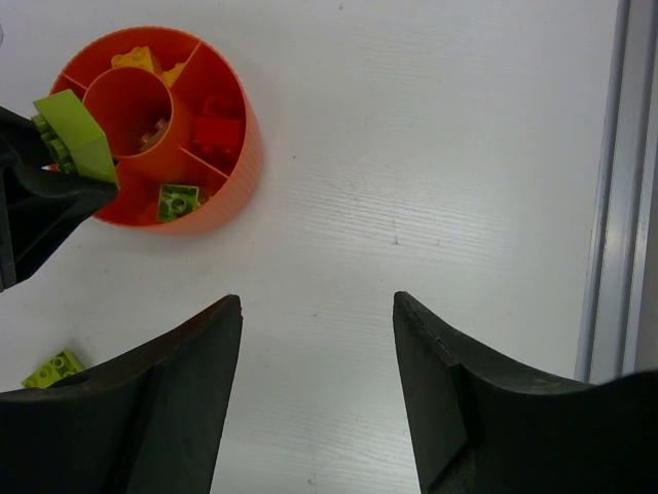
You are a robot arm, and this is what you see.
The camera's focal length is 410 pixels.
Which half of the frame is the worse place to drop a tool that must not touch the yellow lego at pixel [140, 57], left or right?
=> left
To find the yellow lego at pixel [140, 57] in a copy of this photo rotated 180 degrees, should you look on the left or right?
=> right
In the OpenGL convention, where the camera looks down the negative z axis, which object has the more negative z value, the yellow lego at pixel [140, 57] or the green brick at pixel [63, 118]?
=> the yellow lego
